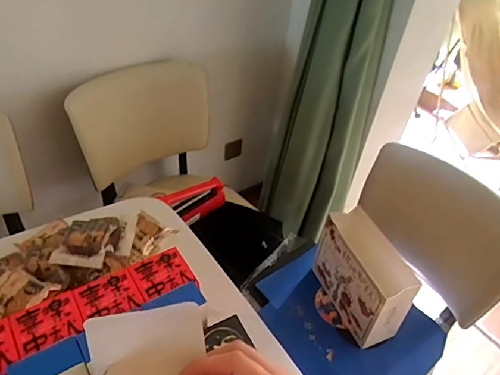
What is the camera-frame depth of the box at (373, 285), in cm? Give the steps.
Opposite edges: (325, 223), (400, 326)
Real size across the line of sight ~ 33.1 cm
Size in the image = sqrt((400 - 325)**2 + (326 - 223)**2) = 127 px
Focal length ~ 430 px
Distance from the camera = focal length * real size / size in the image = 430 * 33.1 / 127 = 112.1 cm
